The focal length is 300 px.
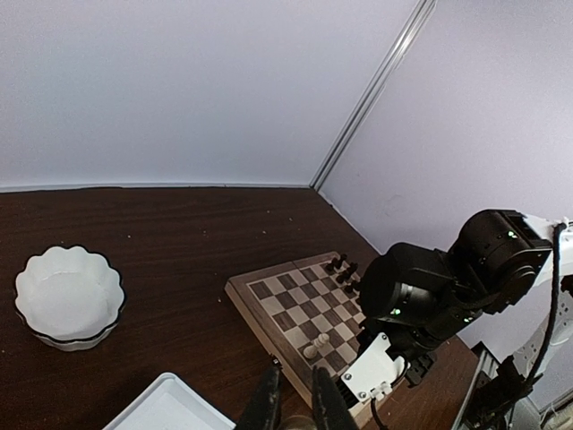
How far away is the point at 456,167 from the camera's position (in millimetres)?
707

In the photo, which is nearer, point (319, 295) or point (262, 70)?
point (319, 295)

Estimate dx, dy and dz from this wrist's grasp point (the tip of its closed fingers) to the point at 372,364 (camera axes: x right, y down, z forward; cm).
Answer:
(8.1, 9.5, 19.6)

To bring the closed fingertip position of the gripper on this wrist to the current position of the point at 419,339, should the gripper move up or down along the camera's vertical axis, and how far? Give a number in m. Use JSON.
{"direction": "down", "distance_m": 0.068}

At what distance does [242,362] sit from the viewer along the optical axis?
36.6 centimetres

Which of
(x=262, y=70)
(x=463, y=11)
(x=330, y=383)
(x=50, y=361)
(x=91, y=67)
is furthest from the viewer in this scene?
(x=463, y=11)

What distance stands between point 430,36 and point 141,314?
96.7 centimetres

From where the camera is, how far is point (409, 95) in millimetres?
777

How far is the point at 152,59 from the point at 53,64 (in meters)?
0.172

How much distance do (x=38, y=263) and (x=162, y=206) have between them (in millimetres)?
279

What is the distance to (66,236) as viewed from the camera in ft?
1.191

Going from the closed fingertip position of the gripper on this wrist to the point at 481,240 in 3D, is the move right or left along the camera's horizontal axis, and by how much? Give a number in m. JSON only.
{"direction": "right", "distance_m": 0.164}

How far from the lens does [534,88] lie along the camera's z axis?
0.537m

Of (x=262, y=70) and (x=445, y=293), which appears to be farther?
(x=262, y=70)

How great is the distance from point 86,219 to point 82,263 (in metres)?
0.122

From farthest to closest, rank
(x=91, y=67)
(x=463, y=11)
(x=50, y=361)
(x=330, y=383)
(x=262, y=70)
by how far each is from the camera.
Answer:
(x=463, y=11) → (x=262, y=70) → (x=91, y=67) → (x=50, y=361) → (x=330, y=383)

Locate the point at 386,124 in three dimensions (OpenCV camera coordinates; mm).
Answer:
(273, -297, 836)

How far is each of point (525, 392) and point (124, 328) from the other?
0.676 m

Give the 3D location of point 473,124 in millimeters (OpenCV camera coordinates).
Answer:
(466, -261, 664)

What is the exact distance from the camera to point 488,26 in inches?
23.00

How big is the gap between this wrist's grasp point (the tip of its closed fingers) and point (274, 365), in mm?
325

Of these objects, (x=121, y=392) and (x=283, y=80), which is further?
(x=283, y=80)

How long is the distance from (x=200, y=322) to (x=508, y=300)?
368 millimetres

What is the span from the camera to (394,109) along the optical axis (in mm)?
815

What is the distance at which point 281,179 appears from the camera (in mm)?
879

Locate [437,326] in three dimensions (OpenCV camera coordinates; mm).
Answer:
(135, 96, 252)

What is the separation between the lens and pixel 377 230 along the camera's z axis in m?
0.877
